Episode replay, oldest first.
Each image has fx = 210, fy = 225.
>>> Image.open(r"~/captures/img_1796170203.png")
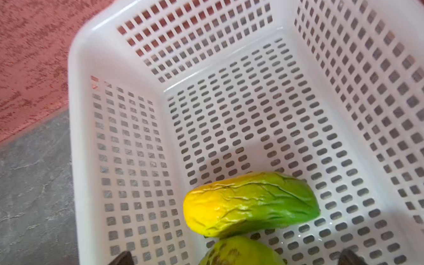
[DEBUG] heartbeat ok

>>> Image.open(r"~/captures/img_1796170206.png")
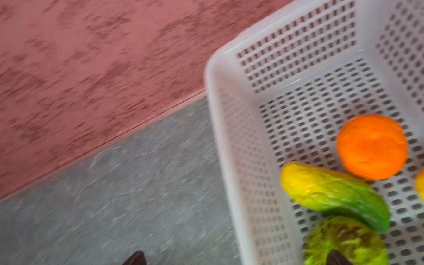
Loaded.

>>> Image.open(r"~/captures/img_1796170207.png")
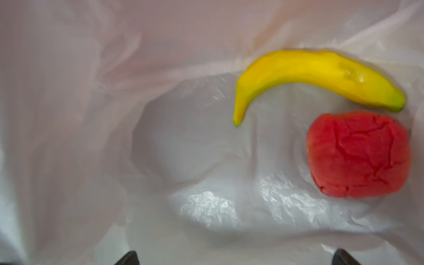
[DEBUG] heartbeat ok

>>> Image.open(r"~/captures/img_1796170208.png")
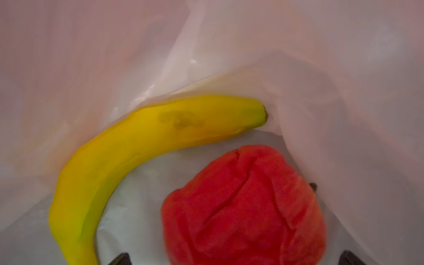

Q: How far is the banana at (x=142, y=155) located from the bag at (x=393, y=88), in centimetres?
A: Close to 17.4 centimetres.
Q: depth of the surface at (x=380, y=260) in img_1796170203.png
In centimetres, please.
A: 16.5 centimetres.
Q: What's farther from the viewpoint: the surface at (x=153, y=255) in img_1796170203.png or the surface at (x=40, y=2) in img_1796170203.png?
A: The surface at (x=40, y=2) in img_1796170203.png sits farther back.
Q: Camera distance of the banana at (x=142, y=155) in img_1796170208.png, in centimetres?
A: Close to 14.8 centimetres.
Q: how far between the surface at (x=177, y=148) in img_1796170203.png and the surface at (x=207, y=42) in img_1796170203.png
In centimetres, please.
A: It's about 12.7 centimetres.
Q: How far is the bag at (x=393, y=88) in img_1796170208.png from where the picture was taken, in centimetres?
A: Somewhere near 13.3 centimetres.
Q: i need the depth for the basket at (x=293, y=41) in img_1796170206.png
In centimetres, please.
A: Close to 29.9 centimetres.
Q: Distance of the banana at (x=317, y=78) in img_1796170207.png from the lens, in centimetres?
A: I'd estimate 20.7 centimetres.
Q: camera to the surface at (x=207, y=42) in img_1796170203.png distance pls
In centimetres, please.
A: 27.1 centimetres, roughly.
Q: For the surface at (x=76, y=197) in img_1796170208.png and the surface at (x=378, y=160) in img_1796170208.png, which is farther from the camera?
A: The surface at (x=76, y=197) in img_1796170208.png is deeper.
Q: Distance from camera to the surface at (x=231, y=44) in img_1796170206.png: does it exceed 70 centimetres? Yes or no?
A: No.
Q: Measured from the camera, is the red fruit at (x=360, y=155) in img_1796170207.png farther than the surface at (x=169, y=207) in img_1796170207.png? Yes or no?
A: No.
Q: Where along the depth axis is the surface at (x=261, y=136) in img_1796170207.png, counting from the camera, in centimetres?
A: Looks like 23.6 centimetres.
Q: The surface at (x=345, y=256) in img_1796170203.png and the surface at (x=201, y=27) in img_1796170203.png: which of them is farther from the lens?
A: The surface at (x=201, y=27) in img_1796170203.png is further away.
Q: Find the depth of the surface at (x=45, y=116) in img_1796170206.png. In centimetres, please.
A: Roughly 45.5 centimetres from the viewpoint.
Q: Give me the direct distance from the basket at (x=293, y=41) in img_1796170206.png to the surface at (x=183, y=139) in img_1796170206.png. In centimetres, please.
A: Looks like 25.3 centimetres.
